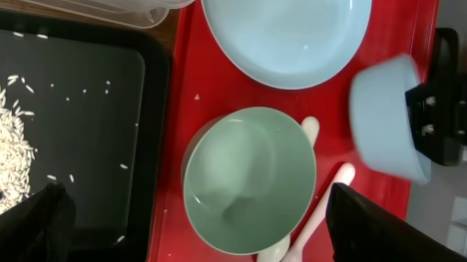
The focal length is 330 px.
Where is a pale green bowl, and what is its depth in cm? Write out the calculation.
Position in the image: (250, 158)
Edge pixels: (183, 181), (314, 181)
Size in pixels = 314 - 183 = 131 px
True size ≈ 11.4 cm
Distance from the camera = focal length * true size / size in pixels = 330 * 11.4 / 131 = 28.7 cm
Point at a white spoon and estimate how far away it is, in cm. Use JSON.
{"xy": [345, 173], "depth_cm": 34.1}
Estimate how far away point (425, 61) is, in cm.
36.7
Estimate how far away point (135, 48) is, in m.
0.26
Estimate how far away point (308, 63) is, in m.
0.32
